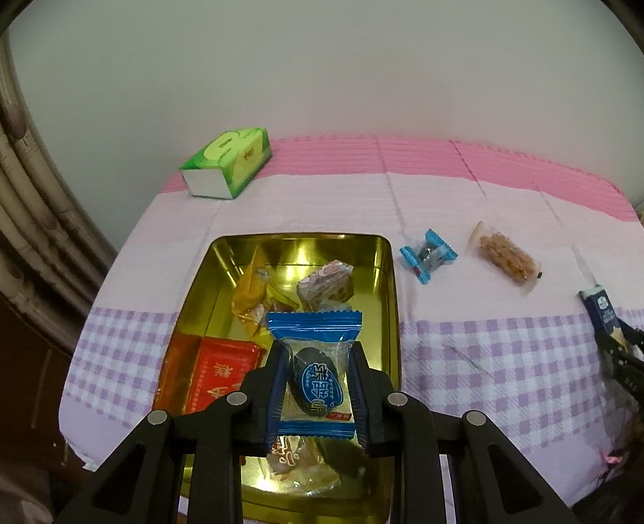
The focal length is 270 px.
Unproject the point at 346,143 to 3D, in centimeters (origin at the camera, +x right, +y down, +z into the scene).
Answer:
(4.7, -22.2, 46.0)

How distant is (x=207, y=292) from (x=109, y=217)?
2.476ft

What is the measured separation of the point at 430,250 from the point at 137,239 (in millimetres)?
420

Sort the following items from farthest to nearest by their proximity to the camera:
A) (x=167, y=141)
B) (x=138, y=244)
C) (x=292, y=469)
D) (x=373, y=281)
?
1. (x=167, y=141)
2. (x=138, y=244)
3. (x=373, y=281)
4. (x=292, y=469)

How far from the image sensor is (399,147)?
1.442 feet

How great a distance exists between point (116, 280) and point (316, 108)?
1.482ft

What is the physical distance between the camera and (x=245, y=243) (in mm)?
256

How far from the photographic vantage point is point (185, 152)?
515mm

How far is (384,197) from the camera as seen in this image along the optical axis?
0.35 metres

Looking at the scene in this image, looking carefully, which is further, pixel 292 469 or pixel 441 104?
pixel 441 104

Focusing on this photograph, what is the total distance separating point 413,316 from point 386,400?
173 mm

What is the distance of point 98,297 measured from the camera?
0.28m

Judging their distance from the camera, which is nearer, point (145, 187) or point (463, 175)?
point (463, 175)

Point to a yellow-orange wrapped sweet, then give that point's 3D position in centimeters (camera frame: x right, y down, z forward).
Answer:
[250, 296], at (-6.1, 2.9, 21.9)

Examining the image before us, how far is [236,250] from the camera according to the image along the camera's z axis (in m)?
0.26

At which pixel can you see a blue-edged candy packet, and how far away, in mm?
[315,371], 99 mm

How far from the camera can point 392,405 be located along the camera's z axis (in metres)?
0.07

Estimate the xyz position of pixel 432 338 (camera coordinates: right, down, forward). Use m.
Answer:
(0.100, 0.067, 0.217)

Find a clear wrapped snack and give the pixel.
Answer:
(293,462)

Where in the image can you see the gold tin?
(390, 307)

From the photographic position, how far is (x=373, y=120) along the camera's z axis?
0.45 meters

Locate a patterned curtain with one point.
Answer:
[9, 190]

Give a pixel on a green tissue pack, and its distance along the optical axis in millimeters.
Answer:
(228,162), 345 millimeters
